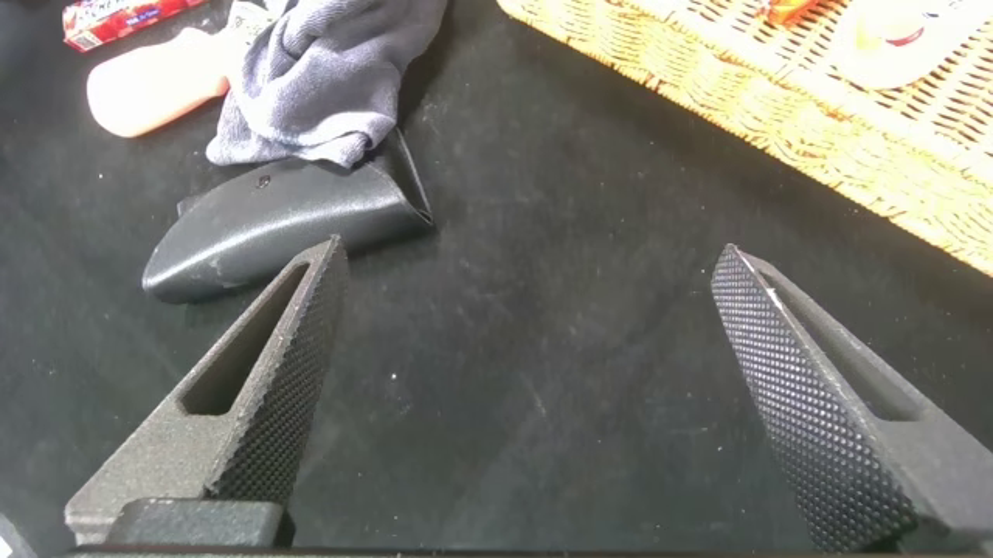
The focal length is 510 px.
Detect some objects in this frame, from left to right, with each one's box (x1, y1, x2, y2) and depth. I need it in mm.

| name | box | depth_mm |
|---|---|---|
| orange object | [87, 28, 231, 138] | 341 |
| gray cloth | [206, 0, 445, 167] | 284 |
| yellow wicker basket | [498, 0, 993, 274] | 204 |

